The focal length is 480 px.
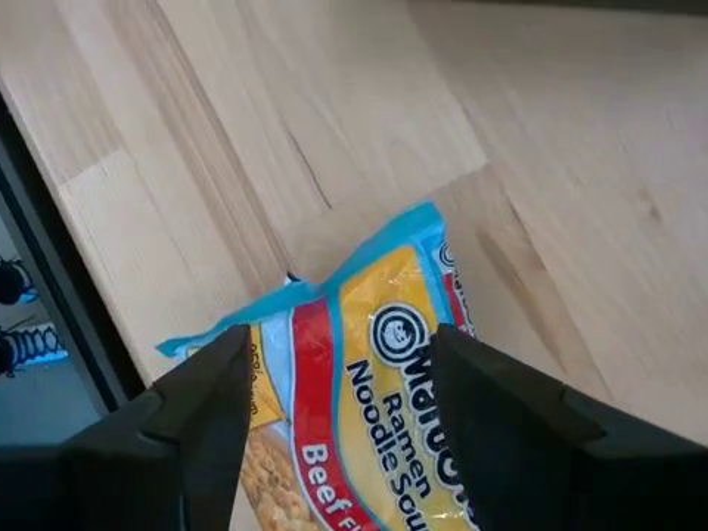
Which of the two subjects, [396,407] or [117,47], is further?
[117,47]

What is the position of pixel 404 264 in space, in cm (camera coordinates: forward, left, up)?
(18.1, -1.8, 0.0)

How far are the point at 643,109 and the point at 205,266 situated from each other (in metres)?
0.192

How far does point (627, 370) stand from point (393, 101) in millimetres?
146

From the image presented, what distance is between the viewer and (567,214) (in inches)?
7.89

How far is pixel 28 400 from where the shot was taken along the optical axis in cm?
109.3

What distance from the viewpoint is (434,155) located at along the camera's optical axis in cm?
20.4

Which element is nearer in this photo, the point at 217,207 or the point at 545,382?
the point at 545,382

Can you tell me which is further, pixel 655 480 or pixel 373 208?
pixel 373 208

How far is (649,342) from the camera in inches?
7.91

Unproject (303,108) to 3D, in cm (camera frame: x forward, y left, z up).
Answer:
(20.7, 2.3, 6.9)

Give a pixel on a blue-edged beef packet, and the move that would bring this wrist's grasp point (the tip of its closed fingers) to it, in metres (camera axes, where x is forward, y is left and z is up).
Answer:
(353, 391), offset (0.062, 0.000, -0.027)

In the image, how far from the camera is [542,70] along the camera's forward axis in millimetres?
197

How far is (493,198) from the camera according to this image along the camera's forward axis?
7.98 inches

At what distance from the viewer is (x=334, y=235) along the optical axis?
210 millimetres

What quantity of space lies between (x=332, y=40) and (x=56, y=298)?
179 millimetres

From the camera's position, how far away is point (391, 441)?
0.171 m

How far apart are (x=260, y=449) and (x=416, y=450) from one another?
5.7 cm
